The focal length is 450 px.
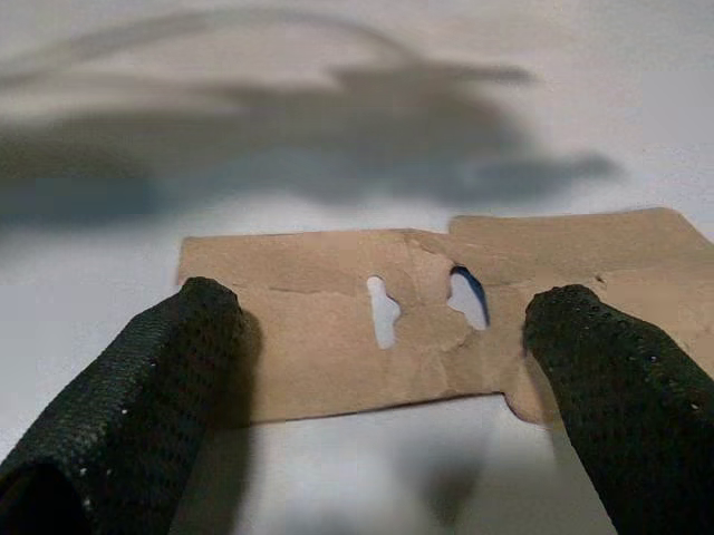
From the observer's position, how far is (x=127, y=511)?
0.058 m

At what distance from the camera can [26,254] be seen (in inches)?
4.31

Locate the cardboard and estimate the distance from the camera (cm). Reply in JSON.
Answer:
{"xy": [434, 324], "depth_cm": 10.9}

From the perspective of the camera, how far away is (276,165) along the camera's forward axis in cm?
14.1

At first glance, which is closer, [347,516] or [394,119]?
[347,516]

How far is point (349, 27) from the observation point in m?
0.201

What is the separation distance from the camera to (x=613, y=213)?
14.4 cm

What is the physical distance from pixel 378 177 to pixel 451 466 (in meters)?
0.085

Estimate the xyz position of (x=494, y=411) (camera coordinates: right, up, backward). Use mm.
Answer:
(30, -33, -98)

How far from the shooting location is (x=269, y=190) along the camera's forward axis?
134mm

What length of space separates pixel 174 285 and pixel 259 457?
47 millimetres

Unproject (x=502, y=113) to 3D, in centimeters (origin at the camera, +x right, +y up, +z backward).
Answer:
(5.7, 5.9, -17.5)

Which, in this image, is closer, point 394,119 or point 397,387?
point 397,387

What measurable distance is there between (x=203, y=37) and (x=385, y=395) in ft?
0.555

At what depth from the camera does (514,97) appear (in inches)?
7.23

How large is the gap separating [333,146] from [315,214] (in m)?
0.032

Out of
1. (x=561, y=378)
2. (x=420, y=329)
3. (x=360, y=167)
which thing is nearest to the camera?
(x=561, y=378)

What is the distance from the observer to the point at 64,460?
0.051 meters
